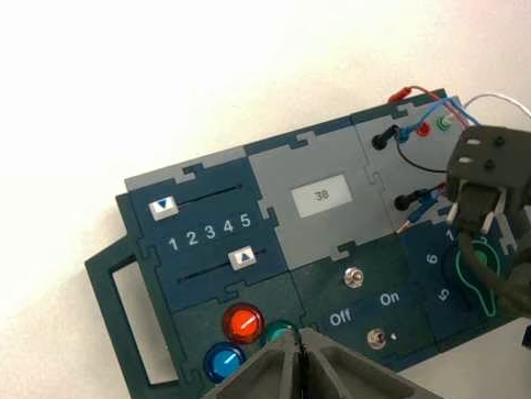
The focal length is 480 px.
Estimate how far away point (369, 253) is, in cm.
40.0
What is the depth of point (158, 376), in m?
0.43
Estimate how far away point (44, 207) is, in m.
0.43
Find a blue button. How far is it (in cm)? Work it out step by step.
Position in the image: (224, 359)
Edge pixels: (207, 375), (236, 346)
Size in the image = √((236 − 207)² + (375 − 346)²) = 41 px
True size ≈ 3.0 cm
Depth = focal length × true size ÷ size in the image = 480 × 3.0 ÷ 41 = 35.1 cm
